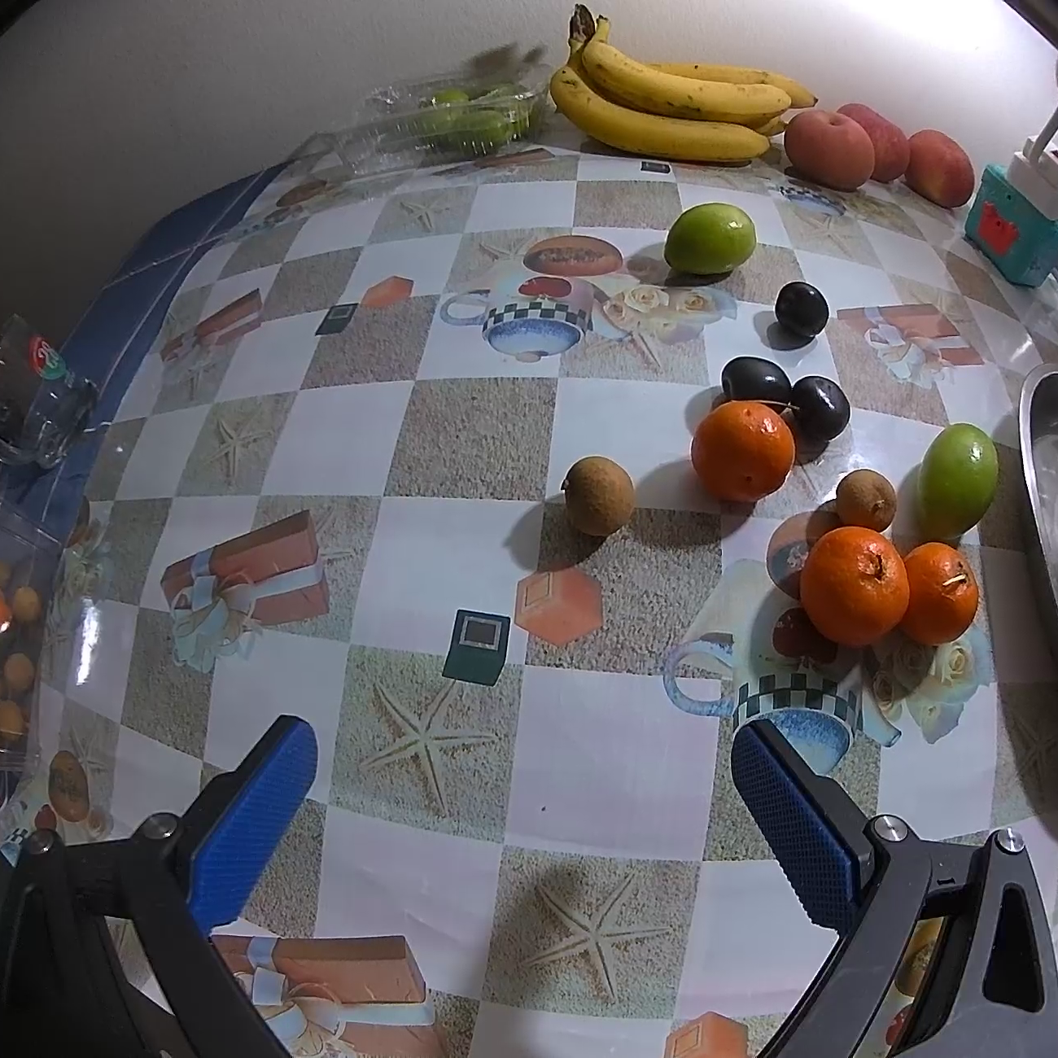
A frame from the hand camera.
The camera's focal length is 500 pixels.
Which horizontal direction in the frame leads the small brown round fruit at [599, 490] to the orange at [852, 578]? Right.
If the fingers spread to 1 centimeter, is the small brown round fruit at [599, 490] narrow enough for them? Nope.
